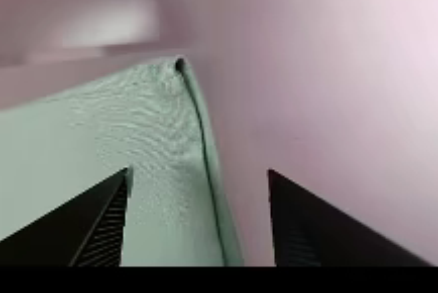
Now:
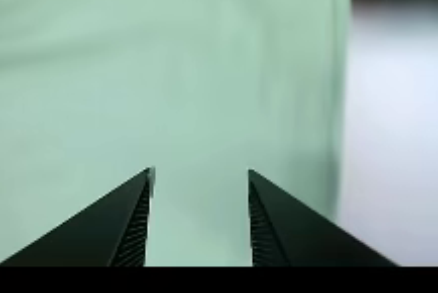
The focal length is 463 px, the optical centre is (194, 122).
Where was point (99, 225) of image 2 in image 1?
on the gripper
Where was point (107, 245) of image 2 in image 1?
on the gripper
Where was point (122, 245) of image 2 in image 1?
on the gripper
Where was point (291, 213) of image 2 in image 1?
on the gripper
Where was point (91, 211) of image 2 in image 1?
on the gripper
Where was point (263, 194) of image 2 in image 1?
on the gripper
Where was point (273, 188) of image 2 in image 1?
on the gripper
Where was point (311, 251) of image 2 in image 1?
on the gripper
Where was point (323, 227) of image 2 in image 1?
on the gripper
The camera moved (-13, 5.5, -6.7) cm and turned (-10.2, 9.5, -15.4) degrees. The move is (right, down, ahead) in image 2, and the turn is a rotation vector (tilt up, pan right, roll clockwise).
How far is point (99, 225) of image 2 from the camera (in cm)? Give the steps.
Same point in image 1: it moves with the camera, so can't triangulate
Depth ≈ 12.0 cm
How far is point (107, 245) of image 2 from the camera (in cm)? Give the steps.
Same point in image 1: it moves with the camera, so can't triangulate
Depth ≈ 11.3 cm
